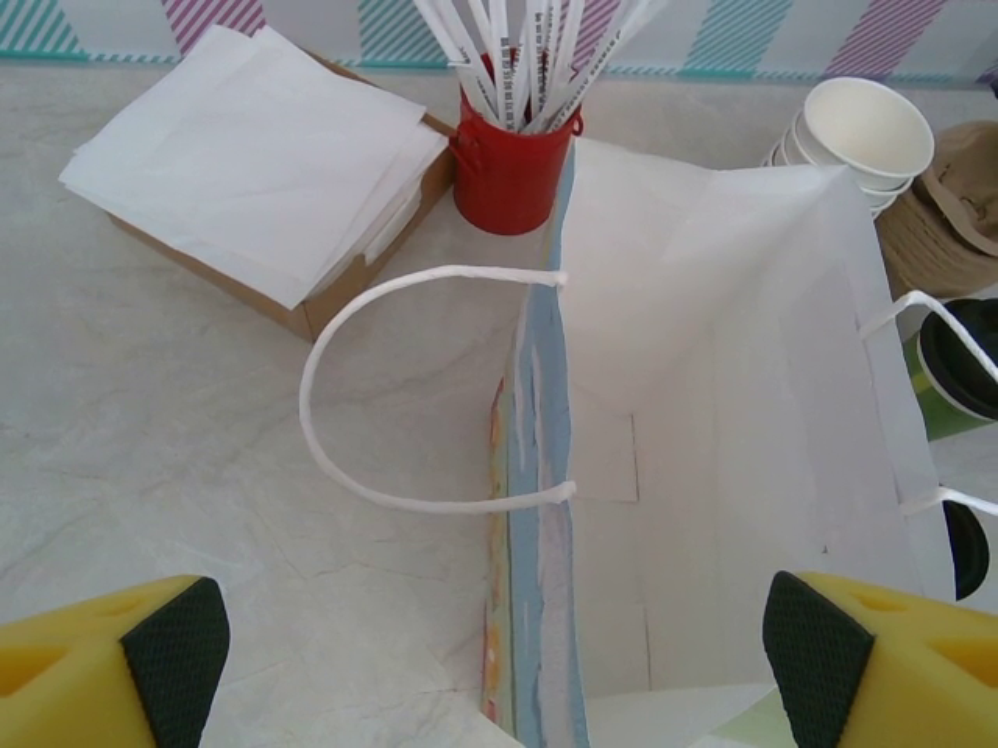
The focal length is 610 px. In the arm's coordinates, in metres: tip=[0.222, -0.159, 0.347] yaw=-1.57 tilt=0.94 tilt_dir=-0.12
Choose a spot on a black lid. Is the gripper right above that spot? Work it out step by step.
Black lid: at (951, 365)
Going straight down, the gripper lands at: (414, 671)
Gap right in the picture ≈ 0.335 m
Gap up in the picture ≈ 0.173 m
Picture right, in the arm's axes = (cos(yaw), sin(yaw)) = (cos(-1.57), sin(-1.57)) = (0.001, -1.000)
Picture up, in the arm's axes = (-sin(yaw), cos(yaw)) = (1.000, 0.001)
Move = gap right * picture right + gap up * picture up = 0.335 * (0.001, -1.000) + 0.173 * (1.000, 0.001) = (0.173, -0.335) m
New position = tip + move = (0.222, -0.159) + (0.173, -0.335) = (0.395, -0.494) m
Distance to move = sqrt(0.173^2 + (-0.335)^2) = 0.377 m
Lined up (within 0.02 m)? 0.377 >= 0.02, so no
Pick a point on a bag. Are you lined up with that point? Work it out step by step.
Bag: at (739, 443)
Going straight down, the gripper lands at: (414, 671)
Gap right in the picture ≈ 0.148 m
Gap up in the picture ≈ 0.096 m
Picture right, in the arm's axes = (cos(yaw), sin(yaw)) = (cos(-1.57), sin(-1.57)) = (0.001, -1.000)
Picture up, in the arm's axes = (-sin(yaw), cos(yaw)) = (1.000, 0.001)
Move = gap right * picture right + gap up * picture up = 0.148 * (0.001, -1.000) + 0.096 * (1.000, 0.001) = (0.096, -0.148) m
New position = tip + move = (0.222, -0.159) + (0.096, -0.148) = (0.318, -0.307) m
Distance to move = sqrt(0.096^2 + (-0.148)^2) = 0.176 m
Lined up (within 0.02 m)? 0.176 >= 0.02, so no
